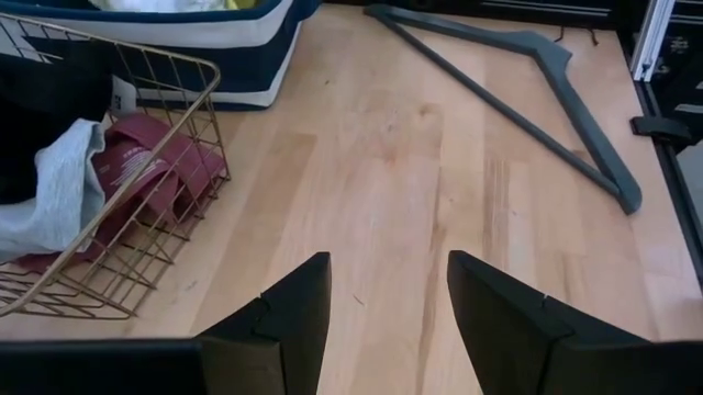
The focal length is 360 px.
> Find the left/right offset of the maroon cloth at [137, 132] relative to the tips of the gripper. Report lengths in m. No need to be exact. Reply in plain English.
To be in line with the maroon cloth at [137, 132], the fingertips should slide 0.20 m to the left.
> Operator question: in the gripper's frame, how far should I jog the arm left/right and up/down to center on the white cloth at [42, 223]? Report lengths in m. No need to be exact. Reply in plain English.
In the gripper's own frame, pointing the fingers straight at the white cloth at [42, 223] calls for a shift of 0.24 m to the left and 0.05 m down.
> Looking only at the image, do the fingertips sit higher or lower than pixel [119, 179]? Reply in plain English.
In the image, the fingertips appear lower than pixel [119, 179].
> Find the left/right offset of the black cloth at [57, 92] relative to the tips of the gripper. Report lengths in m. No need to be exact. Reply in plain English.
To be in line with the black cloth at [57, 92], the fingertips should slide 0.25 m to the left.
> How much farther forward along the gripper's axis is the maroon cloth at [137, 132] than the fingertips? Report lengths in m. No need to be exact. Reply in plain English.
To be level with the maroon cloth at [137, 132], the gripper must still advance 0.22 m.
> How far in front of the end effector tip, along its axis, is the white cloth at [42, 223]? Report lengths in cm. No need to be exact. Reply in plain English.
The white cloth at [42, 223] lies ahead of the gripper tips, along the gripper axis, by 14 cm.
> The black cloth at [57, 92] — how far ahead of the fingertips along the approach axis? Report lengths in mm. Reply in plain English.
The approach-axis offset between the TCP and the black cloth at [57, 92] is 197 mm.
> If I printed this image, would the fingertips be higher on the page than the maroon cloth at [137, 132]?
No.
